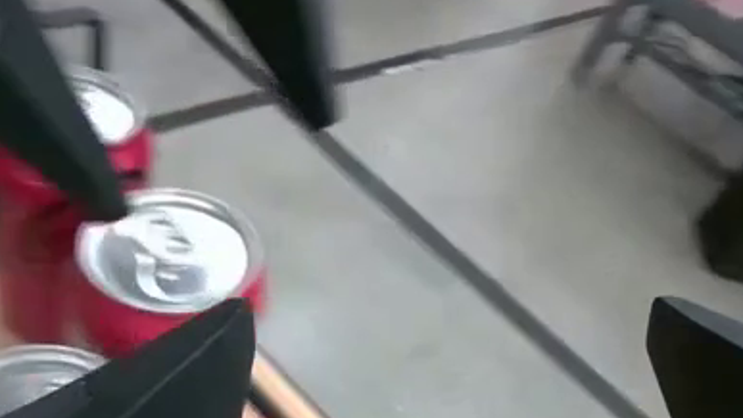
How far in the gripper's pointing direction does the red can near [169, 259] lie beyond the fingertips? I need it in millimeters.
88 millimeters.
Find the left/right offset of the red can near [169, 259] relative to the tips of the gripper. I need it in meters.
0.09 meters left.
